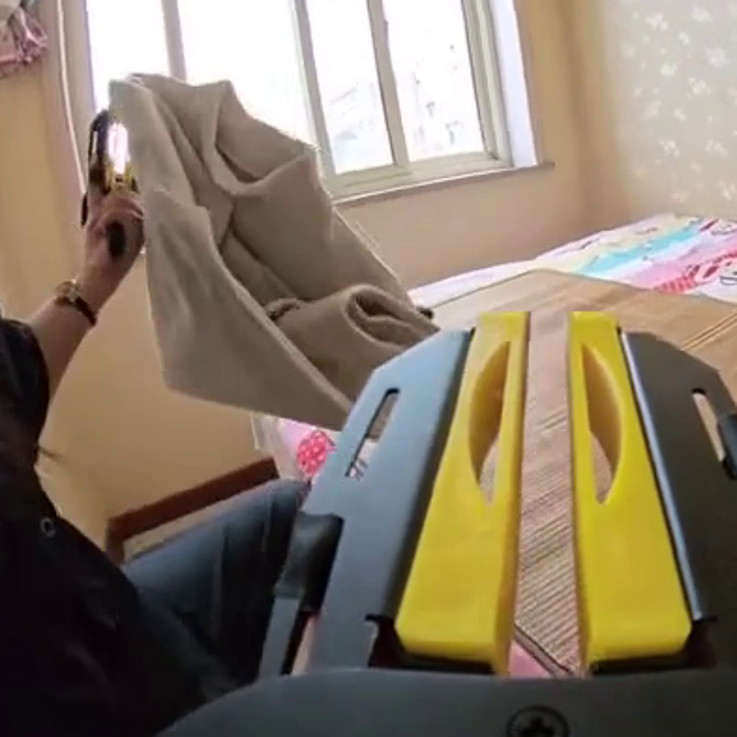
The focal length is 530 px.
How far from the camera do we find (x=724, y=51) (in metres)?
1.333

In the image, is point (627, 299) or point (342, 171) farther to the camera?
point (342, 171)

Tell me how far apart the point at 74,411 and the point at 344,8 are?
1871 mm

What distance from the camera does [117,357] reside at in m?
1.860

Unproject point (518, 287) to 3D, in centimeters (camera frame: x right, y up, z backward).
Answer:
(41.4, 22.6, -142.0)

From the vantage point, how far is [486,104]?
2.176 meters

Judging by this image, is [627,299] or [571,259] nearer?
[627,299]

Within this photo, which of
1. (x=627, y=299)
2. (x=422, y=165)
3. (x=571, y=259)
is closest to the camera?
(x=627, y=299)

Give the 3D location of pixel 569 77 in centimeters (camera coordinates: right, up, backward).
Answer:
(85.3, 134.0, -205.2)

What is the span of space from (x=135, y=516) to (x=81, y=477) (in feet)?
0.824

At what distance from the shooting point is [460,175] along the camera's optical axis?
6.833 feet

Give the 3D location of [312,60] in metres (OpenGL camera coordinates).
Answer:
(-0.288, 1.200, -1.920)

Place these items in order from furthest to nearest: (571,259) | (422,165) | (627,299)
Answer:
(422,165) → (571,259) → (627,299)

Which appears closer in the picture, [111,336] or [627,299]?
[627,299]

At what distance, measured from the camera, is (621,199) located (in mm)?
2050

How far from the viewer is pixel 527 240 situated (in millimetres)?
2163

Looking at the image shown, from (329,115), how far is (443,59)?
60.2 centimetres

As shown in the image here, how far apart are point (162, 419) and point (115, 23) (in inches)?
59.42

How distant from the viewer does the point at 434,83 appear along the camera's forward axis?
2113 millimetres

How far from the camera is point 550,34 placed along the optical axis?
1986 mm

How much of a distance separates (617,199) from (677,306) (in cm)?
129.1

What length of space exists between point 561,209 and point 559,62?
0.694 meters

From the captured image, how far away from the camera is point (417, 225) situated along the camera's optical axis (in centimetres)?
203.2
